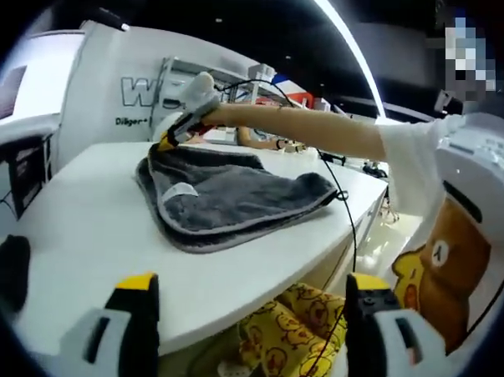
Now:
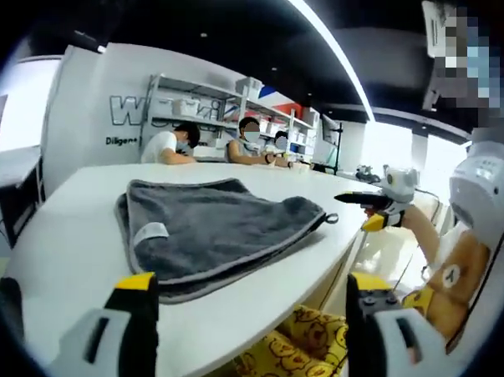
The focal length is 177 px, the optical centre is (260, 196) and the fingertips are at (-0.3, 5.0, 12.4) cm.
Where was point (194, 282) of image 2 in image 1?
[223, 234]
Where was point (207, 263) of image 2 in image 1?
[234, 218]
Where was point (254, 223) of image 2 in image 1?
[272, 193]
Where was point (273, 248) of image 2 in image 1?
[292, 213]
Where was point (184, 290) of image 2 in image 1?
[213, 240]
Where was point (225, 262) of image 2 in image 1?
[250, 218]
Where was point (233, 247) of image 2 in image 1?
[256, 208]
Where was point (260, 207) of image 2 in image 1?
[277, 180]
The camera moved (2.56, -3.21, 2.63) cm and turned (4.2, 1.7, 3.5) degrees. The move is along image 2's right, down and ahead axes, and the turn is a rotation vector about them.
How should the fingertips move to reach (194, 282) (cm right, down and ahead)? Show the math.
Match in image 1: (223, 234)
Lens distortion: too large to triangulate
Estimated depth ≈ 16.3 cm
Right of the camera ≈ -7.1 cm
Down from the camera ≈ 9.2 cm
From the fingertips = (right, down, depth) - fingertips = (-7.1, 9.2, 16.3) - (-0.3, 5.0, 12.4) = (-6.8, 4.2, 3.9) cm
Would the fingertips close on that exact spot? no
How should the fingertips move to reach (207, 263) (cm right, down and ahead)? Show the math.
Match in image 1: (234, 218)
Lens distortion: too large to triangulate
Estimated depth ≈ 18.8 cm
Right of the camera ≈ -6.2 cm
Down from the camera ≈ 7.7 cm
From the fingertips = (right, down, depth) - fingertips = (-6.2, 7.7, 18.8) - (-0.3, 5.0, 12.4) = (-5.9, 2.7, 6.4) cm
Would the fingertips close on that exact spot? no
